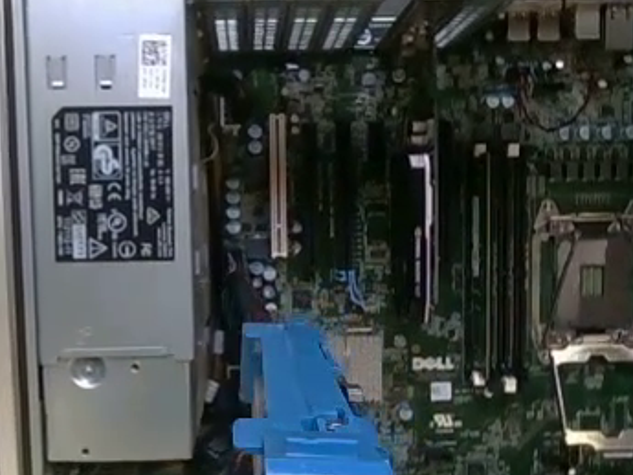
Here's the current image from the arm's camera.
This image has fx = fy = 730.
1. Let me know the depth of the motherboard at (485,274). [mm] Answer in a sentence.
Its depth is about 468 mm.
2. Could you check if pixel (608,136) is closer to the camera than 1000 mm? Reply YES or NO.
YES
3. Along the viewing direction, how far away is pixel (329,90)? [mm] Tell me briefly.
461 mm or so.
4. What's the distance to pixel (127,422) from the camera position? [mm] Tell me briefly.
Somewhere near 306 mm.
